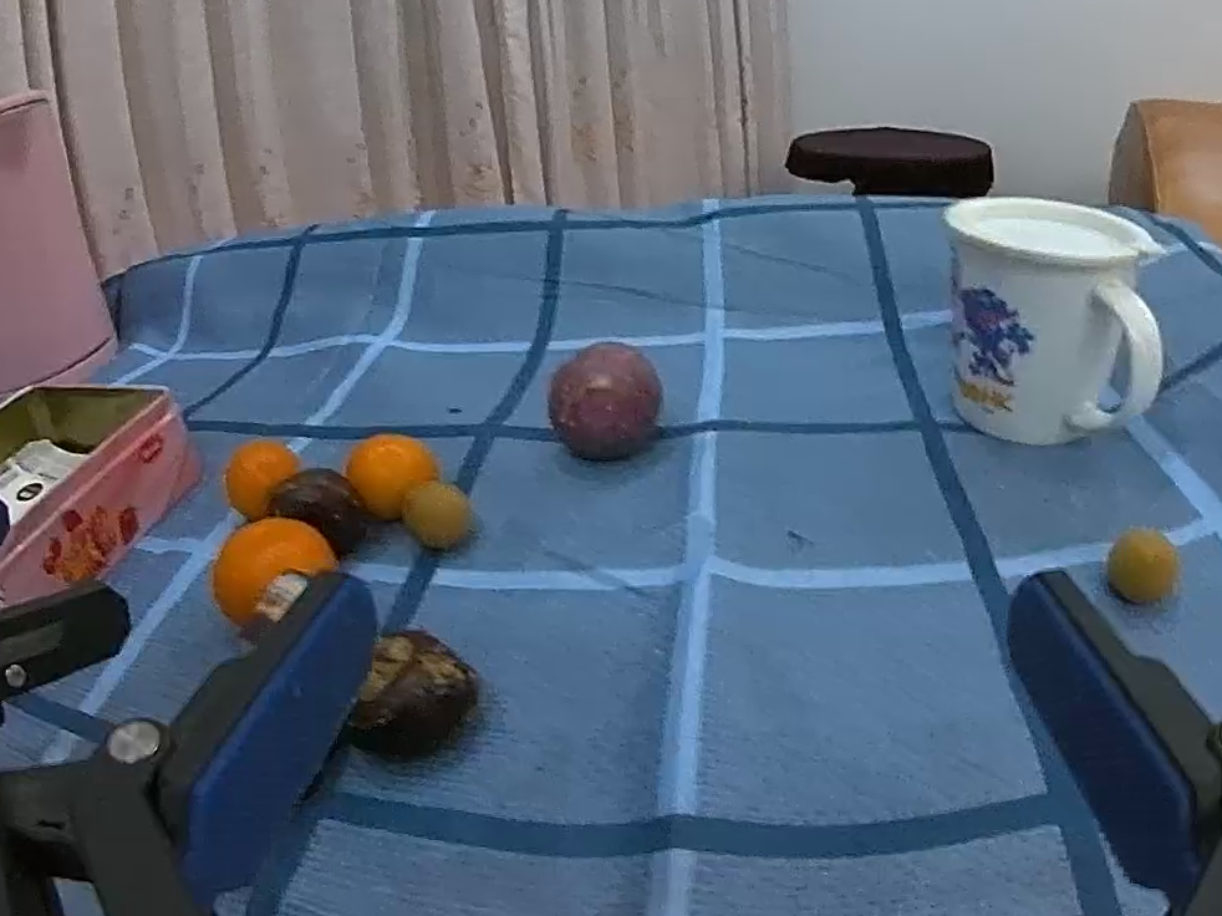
> To keep the part of the pink tin box at <85, 467> in view, which half of the photo should you cover, the right or left?
right
> Sliding the camera sideways to centre the round fruit at <271, 545>, which way should it move, left or right?
left
> Along the image's horizontal, which way should someone push the large purple fruit at <602, 400> to move it toward the round fruit at <271, 545>, right or left?
left
> With y measured upward from the image's bottom edge, is the y of the large purple fruit at <602, 400> less than the y of the round fruit at <271, 545>?
no
